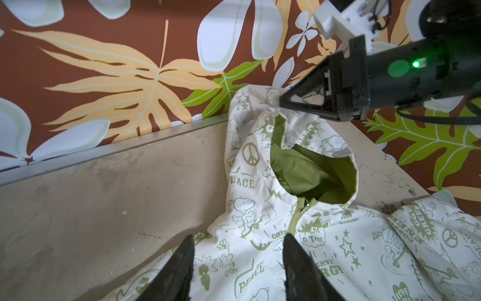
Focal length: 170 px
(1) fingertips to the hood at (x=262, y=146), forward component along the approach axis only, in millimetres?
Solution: It's 144 millimetres.
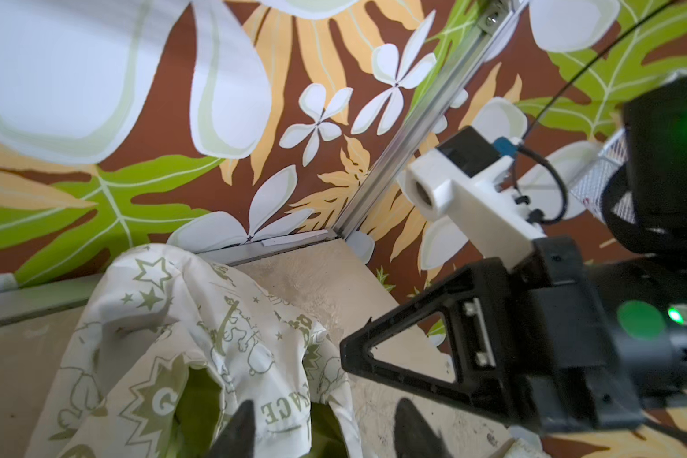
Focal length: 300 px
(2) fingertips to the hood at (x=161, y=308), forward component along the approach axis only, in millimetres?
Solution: It's 92 millimetres.
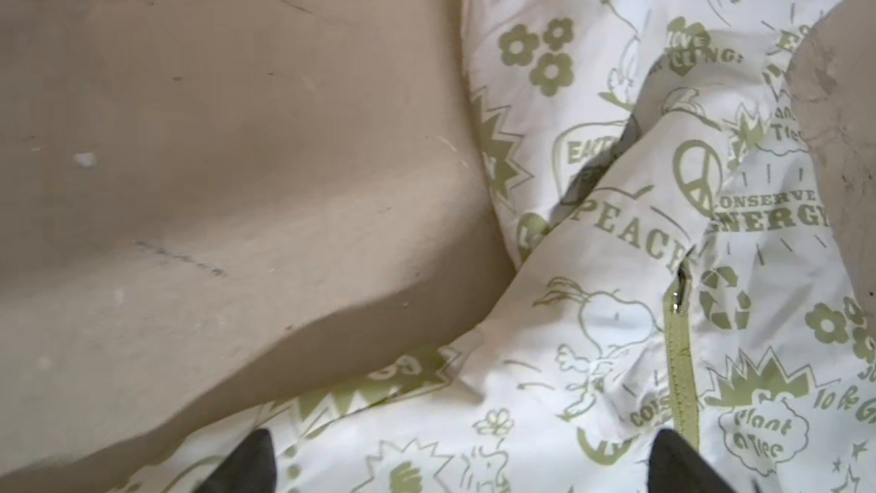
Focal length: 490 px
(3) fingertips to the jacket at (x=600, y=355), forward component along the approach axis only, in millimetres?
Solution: It's 63 millimetres.
